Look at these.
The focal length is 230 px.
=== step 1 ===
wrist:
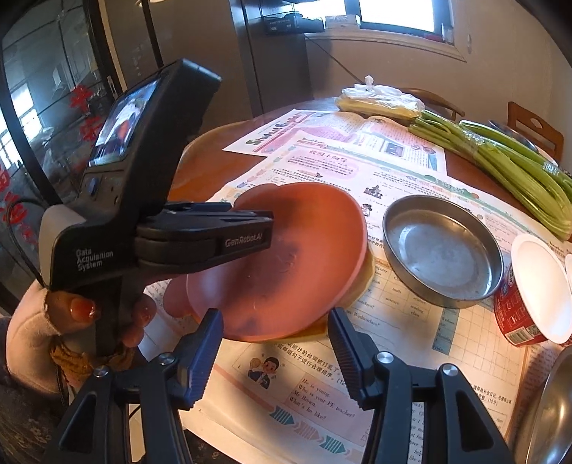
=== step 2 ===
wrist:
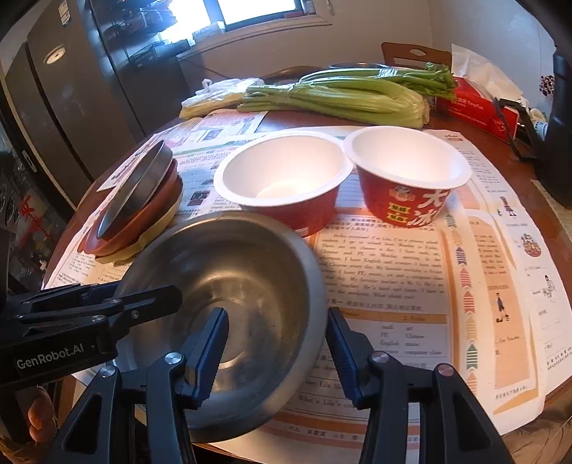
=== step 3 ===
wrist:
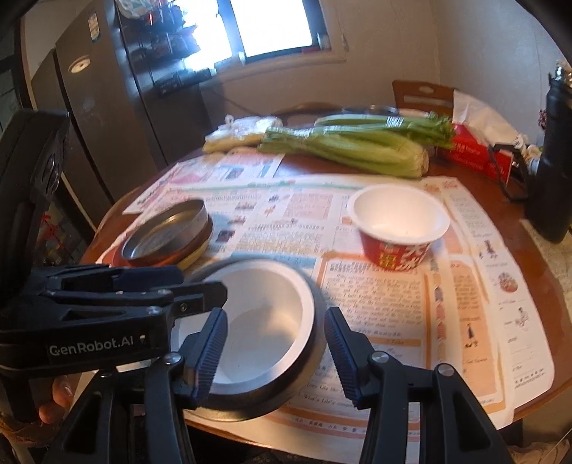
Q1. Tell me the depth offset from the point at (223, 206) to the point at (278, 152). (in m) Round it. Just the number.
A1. 0.16

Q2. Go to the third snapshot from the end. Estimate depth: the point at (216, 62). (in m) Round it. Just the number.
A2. 0.71

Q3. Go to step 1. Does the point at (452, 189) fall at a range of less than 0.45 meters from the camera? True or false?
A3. True

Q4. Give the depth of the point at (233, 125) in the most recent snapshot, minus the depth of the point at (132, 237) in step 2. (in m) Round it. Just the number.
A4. 0.45

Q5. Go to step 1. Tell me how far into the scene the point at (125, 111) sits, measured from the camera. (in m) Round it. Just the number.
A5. 0.09

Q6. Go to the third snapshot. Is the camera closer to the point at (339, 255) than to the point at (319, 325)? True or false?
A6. False

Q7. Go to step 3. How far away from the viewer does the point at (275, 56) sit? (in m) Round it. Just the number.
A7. 1.15

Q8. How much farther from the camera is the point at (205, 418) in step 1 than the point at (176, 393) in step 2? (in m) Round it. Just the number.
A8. 0.06

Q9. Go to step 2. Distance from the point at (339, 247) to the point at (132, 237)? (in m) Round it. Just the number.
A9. 0.19

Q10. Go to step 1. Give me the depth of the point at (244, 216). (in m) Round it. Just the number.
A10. 0.14

